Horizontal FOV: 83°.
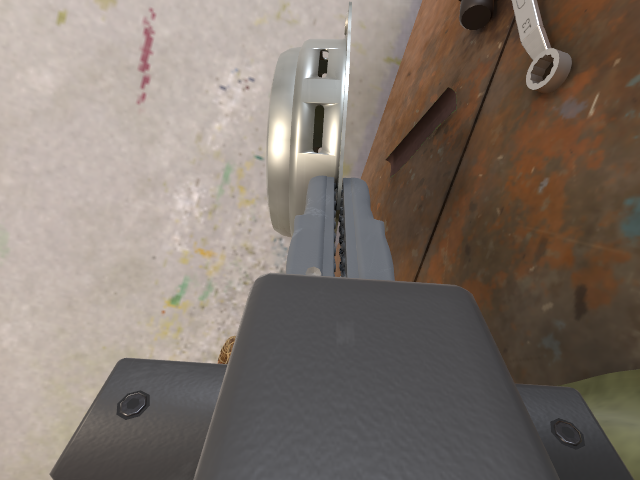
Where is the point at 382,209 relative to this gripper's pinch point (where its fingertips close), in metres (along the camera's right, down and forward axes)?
(0.053, -0.008, 0.187)

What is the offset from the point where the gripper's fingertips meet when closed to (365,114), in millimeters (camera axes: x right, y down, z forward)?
(50, -138, 295)

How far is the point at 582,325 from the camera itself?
144mm

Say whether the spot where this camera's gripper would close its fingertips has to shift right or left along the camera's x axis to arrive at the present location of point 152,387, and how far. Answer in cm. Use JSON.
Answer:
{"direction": "left", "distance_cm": 3.5}

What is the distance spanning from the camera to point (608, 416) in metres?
0.115

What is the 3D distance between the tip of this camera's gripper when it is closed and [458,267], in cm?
10.3

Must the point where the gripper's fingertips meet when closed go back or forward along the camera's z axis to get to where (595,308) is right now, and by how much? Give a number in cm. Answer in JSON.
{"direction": "back", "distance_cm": 2.6}

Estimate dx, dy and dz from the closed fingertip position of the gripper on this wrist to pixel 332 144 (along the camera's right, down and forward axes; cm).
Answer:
(-0.2, -2.1, -0.7)

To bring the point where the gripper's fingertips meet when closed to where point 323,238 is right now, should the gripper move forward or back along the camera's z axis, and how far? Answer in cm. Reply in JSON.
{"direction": "back", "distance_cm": 4.9}

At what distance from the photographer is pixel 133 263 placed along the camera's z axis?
0.437 meters

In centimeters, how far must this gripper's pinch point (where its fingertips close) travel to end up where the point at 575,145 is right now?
11.4

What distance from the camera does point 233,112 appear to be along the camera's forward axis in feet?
1.402

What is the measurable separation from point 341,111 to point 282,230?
7.2 centimetres

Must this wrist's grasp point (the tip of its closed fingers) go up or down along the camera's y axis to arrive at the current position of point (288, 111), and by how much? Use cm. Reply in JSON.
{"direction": "up", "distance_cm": 3.7}

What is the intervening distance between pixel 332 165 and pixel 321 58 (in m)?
0.097

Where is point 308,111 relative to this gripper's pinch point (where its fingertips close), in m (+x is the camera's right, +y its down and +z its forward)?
(-0.013, -0.035, -0.007)

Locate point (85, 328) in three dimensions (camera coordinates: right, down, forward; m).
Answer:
(-0.283, 0.107, 0.440)

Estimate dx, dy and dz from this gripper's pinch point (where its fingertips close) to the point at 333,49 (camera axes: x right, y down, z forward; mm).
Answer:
(-1, -69, 5)

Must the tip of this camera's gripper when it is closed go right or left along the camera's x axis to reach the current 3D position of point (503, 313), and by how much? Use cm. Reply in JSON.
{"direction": "right", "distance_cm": 8.4}
